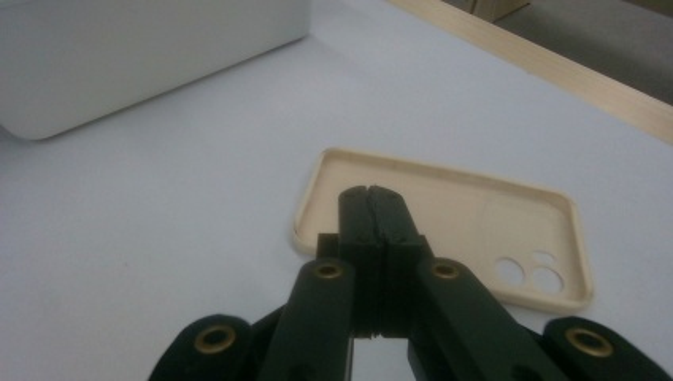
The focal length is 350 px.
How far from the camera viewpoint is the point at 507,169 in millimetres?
247

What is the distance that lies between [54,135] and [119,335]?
0.169m

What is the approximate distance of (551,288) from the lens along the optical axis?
191mm

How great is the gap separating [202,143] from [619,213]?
0.291m

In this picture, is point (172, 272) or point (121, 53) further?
point (121, 53)

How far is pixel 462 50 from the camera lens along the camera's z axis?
343 millimetres

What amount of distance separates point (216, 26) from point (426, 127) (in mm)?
184

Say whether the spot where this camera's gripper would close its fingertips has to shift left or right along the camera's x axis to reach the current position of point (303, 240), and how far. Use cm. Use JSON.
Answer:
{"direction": "left", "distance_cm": 2.8}

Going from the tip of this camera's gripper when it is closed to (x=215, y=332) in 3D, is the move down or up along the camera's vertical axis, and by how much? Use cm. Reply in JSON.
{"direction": "down", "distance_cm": 1.7}

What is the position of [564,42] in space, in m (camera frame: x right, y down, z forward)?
(1.113, -0.722, 1.669)

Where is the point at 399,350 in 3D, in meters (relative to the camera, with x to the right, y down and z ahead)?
(0.031, 0.080, 0.172)

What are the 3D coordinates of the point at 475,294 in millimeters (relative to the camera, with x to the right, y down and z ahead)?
(25, 18, 61)

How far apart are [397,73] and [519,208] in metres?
0.163

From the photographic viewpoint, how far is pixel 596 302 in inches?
7.37

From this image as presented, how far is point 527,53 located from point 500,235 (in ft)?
0.892

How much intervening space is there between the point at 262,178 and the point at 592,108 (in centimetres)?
28.1

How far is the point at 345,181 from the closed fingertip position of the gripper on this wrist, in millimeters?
123

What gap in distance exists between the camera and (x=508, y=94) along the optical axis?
300 millimetres

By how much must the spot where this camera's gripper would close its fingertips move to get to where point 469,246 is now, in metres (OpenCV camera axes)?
(0.071, 0.028, 0.094)

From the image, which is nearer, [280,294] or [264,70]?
[280,294]

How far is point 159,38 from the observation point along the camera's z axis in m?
0.250

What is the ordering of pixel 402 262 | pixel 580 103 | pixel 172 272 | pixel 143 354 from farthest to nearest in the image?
pixel 580 103 > pixel 172 272 > pixel 143 354 > pixel 402 262

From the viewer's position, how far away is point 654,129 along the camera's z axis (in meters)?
0.306

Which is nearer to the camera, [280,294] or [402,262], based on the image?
[402,262]

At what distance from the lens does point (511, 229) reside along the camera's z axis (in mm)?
214

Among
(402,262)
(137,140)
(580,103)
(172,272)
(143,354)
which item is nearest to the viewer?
(402,262)

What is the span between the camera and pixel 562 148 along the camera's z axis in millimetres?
261
